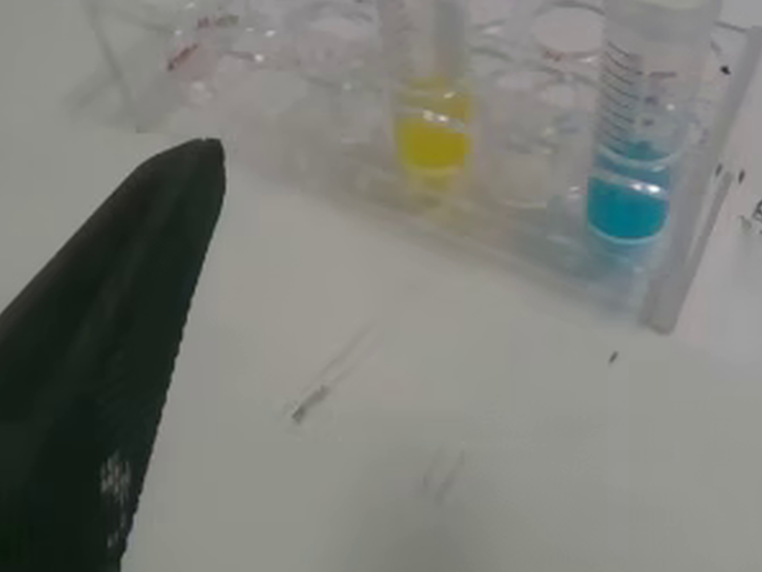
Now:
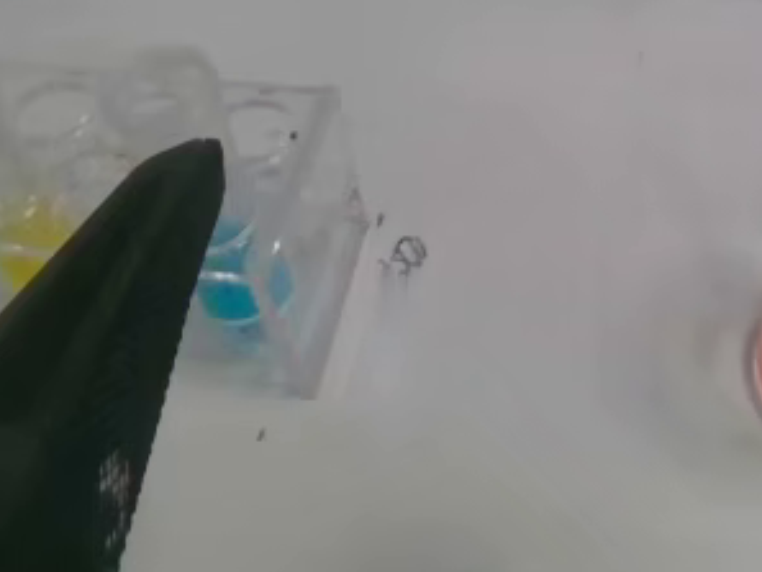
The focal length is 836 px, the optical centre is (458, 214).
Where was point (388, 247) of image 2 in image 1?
[749, 205]
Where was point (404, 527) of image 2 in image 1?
[756, 480]
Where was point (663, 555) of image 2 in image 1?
out of view
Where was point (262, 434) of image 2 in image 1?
[615, 355]
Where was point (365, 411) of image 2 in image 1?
[720, 358]
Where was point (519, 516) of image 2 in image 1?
out of view
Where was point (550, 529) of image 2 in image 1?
out of view
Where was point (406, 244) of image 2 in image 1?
out of view
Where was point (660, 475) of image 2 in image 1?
out of view
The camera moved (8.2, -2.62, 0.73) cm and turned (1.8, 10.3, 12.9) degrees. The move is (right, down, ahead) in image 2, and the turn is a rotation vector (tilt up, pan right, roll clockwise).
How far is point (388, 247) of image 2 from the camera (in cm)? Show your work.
Match in image 1: (749, 205)
Lens distortion: small
Without the rotation = (749, 205) rotated by (-1.8, -10.3, -12.9) degrees = (584, 185)
Shift in x = 584 − 388 = 196 px
Pixels from centre = 584 − 458 = 126 px
Depth = (focal length × move right − pixels from centre × move ahead) / shift = (836 × 8.2 − 126 × 0.73) / 196 = (6855.2 − 91.98) / 196 = 6763.22 / 196 = 34.5 cm
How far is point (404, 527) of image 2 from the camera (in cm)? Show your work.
Match in image 1: (756, 480)
Lens distortion: small
Without the rotation = (756, 480) rotated by (-1.8, -10.3, -12.9) degrees = (650, 440)
Shift in x = 650 − 404 = 246 px
Pixels from centre = 650 − 458 = 192 px
Depth = (focal length × move right − pixels from centre × move ahead) / shift = (836 × 8.2 − 192 × 0.73) / 246 = (6855.2 − 140.16) / 246 = 6715.04 / 246 = 27.3 cm
